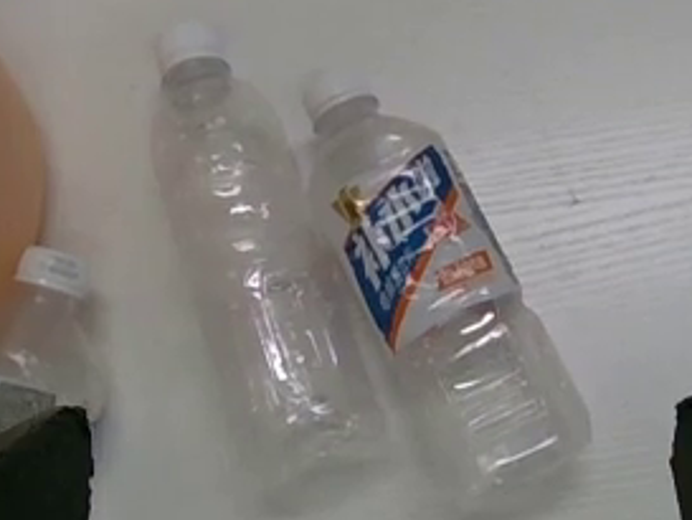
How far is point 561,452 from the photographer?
1.408ft

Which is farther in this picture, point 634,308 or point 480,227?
point 634,308

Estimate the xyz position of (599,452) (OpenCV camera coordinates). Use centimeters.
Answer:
(11.1, 8.4, 42.9)

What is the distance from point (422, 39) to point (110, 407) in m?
0.23

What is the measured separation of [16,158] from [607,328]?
27.1 cm

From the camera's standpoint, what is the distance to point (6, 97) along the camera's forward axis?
450mm

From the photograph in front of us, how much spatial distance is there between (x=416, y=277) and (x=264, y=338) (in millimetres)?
100

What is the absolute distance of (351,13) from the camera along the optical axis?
49.9 centimetres

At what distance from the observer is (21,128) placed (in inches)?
18.11

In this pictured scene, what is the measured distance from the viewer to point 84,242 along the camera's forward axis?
0.49 meters

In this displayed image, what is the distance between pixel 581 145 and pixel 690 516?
34.8 centimetres

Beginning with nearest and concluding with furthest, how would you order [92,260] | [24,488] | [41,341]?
1. [24,488]
2. [41,341]
3. [92,260]

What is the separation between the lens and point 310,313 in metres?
0.46

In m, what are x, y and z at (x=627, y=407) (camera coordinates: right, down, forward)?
(0.124, 0.065, 0.432)

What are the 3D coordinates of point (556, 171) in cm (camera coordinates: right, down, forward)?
(9.9, -4.1, 46.5)

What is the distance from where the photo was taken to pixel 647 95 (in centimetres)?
46.9

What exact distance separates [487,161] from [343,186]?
0.299 ft

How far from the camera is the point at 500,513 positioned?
0.43 m

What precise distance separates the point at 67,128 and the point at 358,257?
0.18 metres

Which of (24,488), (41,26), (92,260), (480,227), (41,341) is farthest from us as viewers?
(41,26)

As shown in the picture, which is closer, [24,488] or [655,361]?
[24,488]

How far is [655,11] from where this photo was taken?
480 mm
